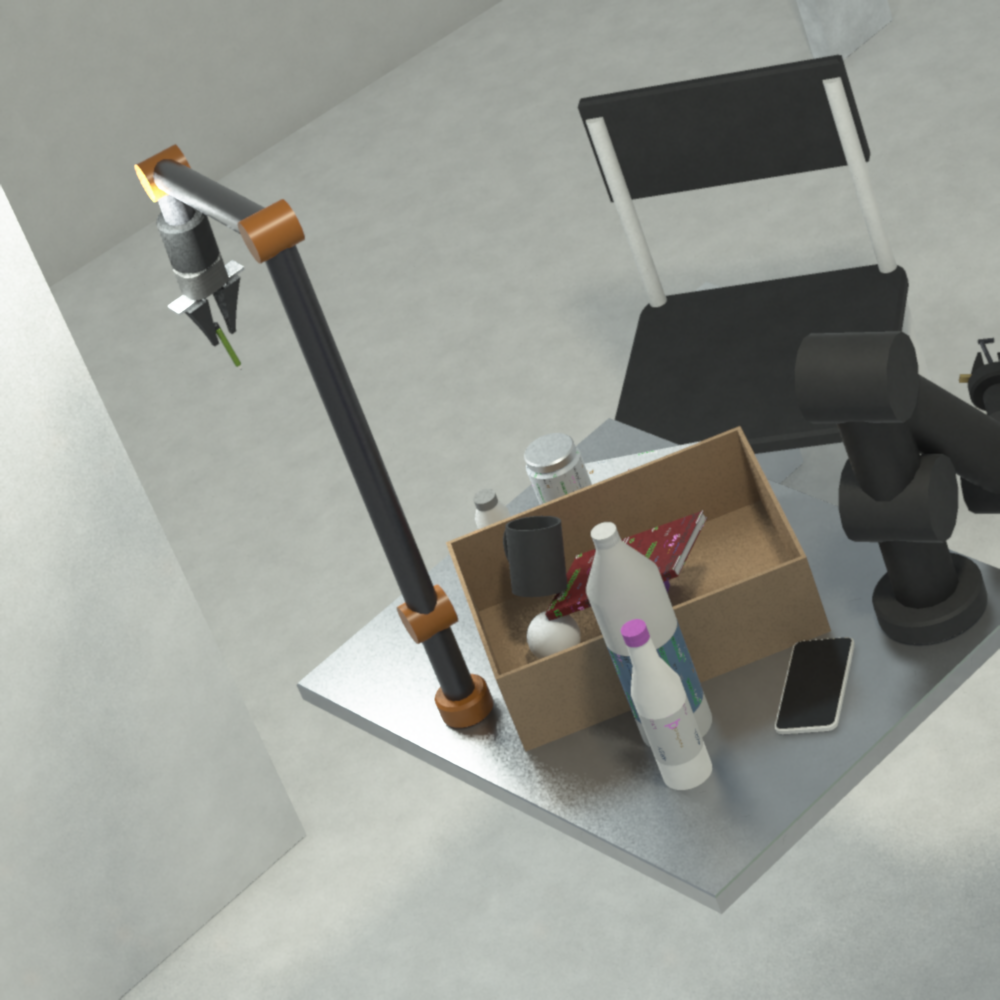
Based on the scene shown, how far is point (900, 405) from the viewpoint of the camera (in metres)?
4.07

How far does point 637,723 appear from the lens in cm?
427.4

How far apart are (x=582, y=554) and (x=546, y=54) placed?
3082 millimetres

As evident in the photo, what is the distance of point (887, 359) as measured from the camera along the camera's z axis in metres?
4.04

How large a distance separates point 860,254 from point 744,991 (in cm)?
180.7

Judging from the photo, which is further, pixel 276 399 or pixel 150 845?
pixel 276 399

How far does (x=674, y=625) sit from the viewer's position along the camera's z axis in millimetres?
4187

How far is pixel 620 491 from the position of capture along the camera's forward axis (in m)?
4.53

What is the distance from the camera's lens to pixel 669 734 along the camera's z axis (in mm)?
4151

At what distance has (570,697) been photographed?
4.32 m

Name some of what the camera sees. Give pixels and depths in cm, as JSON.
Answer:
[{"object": "mug", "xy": [535, 556], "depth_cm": 439.9}, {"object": "phone", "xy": [815, 685], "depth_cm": 426.4}]

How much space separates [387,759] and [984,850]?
106.7 cm

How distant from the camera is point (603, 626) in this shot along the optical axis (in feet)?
13.68

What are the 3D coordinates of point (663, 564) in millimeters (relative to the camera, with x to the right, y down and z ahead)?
(198, 78, 4340)

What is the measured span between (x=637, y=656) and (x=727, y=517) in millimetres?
520

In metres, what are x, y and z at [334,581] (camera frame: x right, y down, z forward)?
(-0.288, 0.142, 6.226)

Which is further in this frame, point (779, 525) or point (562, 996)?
point (562, 996)

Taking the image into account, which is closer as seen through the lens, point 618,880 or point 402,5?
point 618,880
